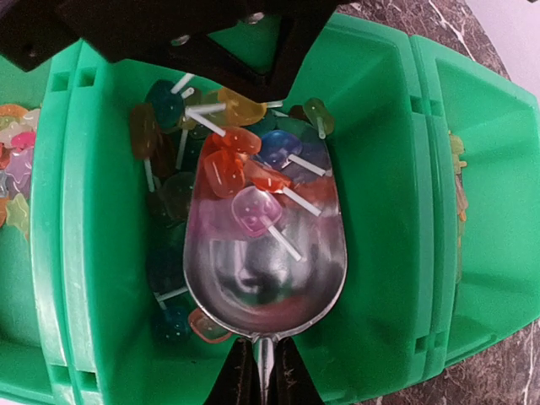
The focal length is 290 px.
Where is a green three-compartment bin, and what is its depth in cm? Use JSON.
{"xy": [394, 89], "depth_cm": 9.8}
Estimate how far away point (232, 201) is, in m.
0.113
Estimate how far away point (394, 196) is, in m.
0.104
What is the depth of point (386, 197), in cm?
10.9
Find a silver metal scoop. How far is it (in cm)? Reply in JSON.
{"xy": [265, 295], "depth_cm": 9.6}
